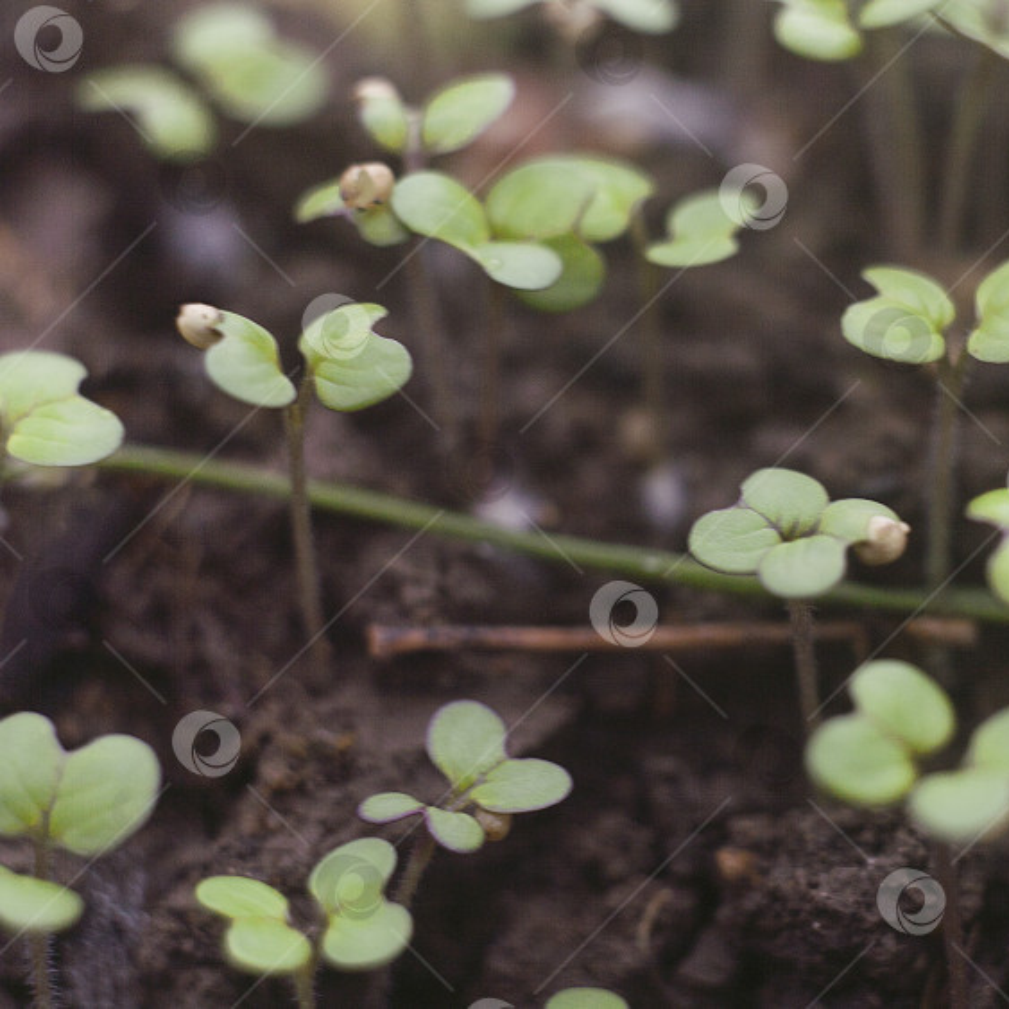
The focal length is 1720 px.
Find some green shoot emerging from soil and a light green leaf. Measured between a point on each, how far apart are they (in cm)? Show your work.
Green shoot emerging from soil: pixel (468, 789), depth ≈ 16.0 cm
Light green leaf: pixel (153, 108), depth ≈ 22.4 cm
Difference in the image plane ≈ 9.3 cm
Depth difference = 22.4 - 16.0 = 6.4 cm
Distance = sqrt(difference in the image plane^2 + depth difference^2) = sqrt(9.3^2 + 6.4^2) = 11.3 cm
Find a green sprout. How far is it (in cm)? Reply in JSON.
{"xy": [323, 379], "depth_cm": 16.0}
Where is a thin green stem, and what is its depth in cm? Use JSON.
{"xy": [534, 545], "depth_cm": 19.0}
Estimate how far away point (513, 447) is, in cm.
21.6
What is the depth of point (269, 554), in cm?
19.8
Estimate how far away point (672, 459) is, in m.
0.216
